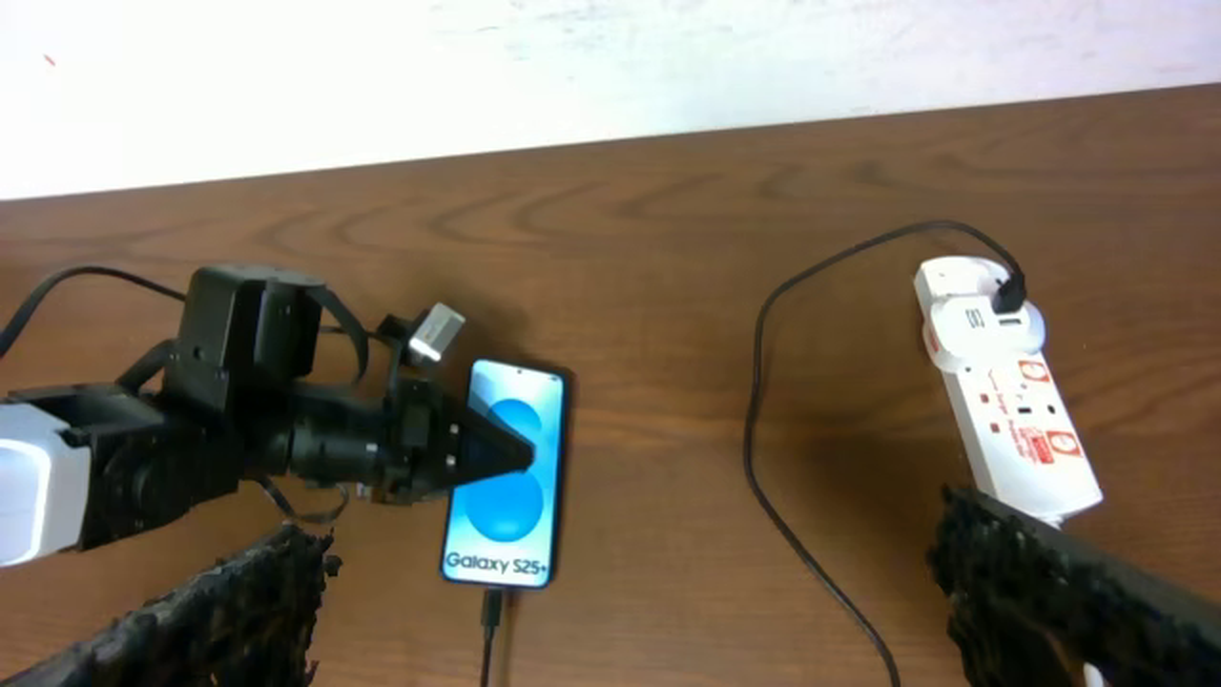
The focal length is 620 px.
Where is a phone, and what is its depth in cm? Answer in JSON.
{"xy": [502, 521], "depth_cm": 43.0}
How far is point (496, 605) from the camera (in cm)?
41.8
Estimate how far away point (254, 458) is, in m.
0.354
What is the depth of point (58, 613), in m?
0.470
